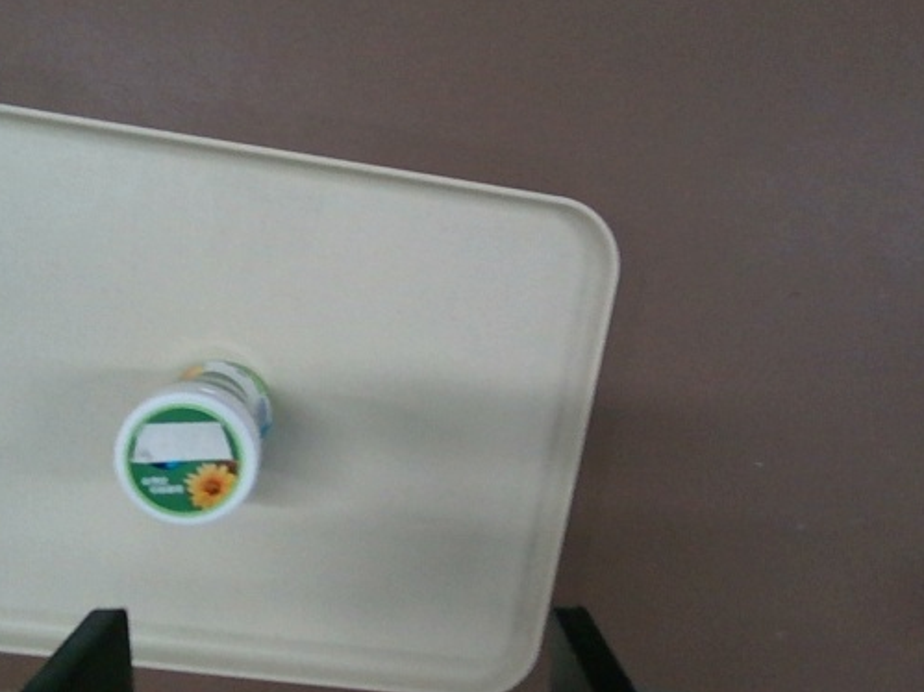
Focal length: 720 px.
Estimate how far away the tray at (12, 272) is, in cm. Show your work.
Physical span ≈ 25.5 cm
Opposite edges: (132, 628), (213, 140)
Span in the image = √((213 - 132)² + (628 - 140)²) = 495 px
Distance = focal length × physical span / span in the image = 720 × 25.5 / 495 = 37.1 cm
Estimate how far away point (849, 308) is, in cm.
37.3
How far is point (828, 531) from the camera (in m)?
0.40
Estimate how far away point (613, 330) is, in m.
0.37
